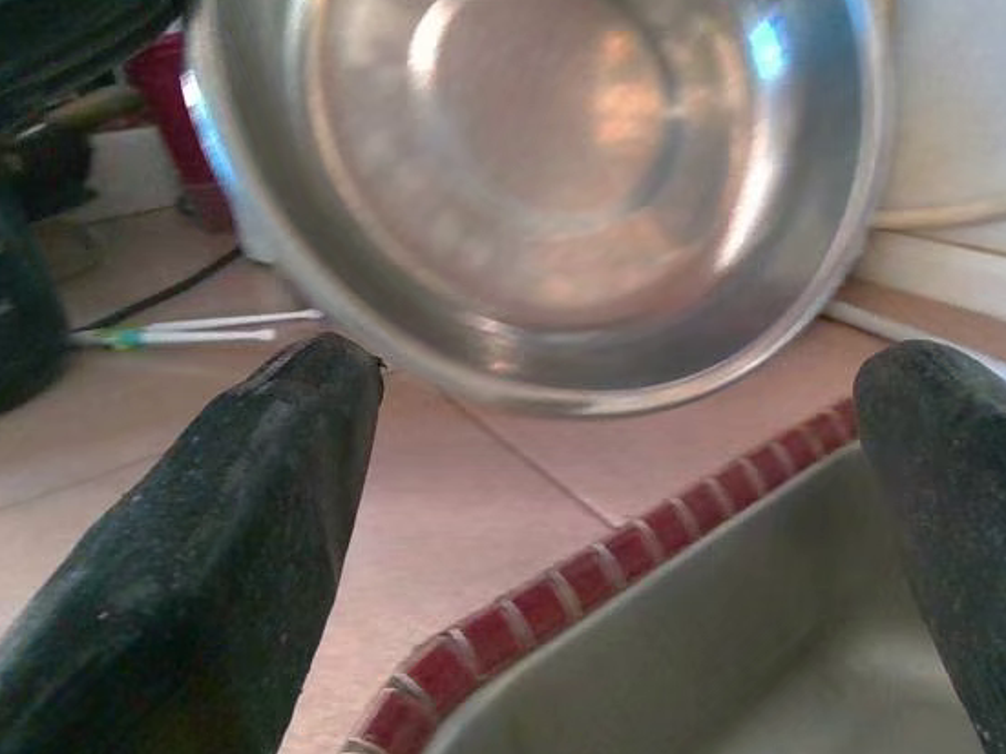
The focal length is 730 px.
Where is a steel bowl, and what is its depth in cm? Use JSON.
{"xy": [565, 152], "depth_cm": 19.5}
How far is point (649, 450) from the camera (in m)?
0.321
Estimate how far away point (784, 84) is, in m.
0.202
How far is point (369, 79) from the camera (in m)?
0.177
